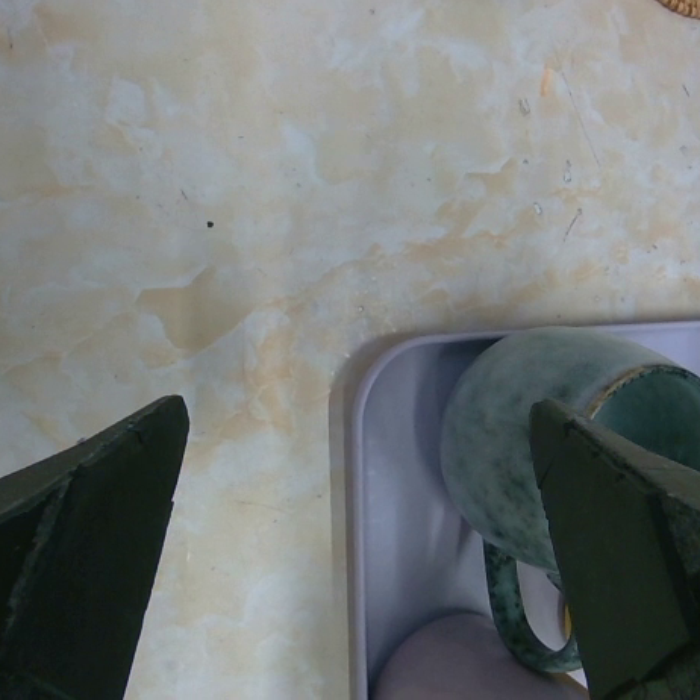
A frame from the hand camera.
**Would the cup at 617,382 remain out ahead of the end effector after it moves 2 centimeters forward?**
Yes.

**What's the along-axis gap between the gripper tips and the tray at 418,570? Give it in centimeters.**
1.1 centimeters.

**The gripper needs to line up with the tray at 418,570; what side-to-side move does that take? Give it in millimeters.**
Right: 28 millimeters.

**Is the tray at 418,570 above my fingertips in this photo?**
No.

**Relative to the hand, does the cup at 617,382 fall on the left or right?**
Right.

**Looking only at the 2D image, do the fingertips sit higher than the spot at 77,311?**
No.

